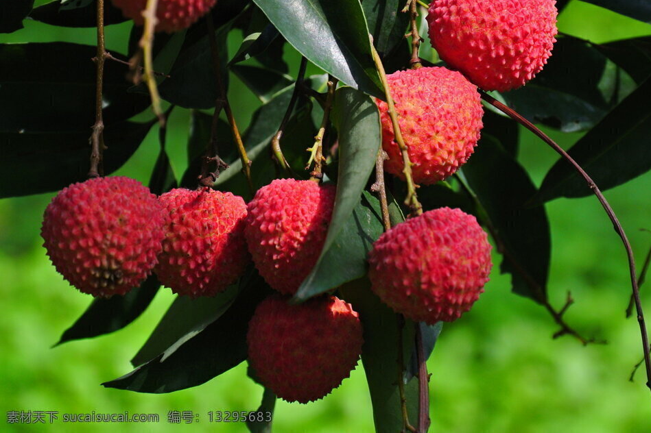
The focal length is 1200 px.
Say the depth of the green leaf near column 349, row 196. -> approx. 33.5 centimeters
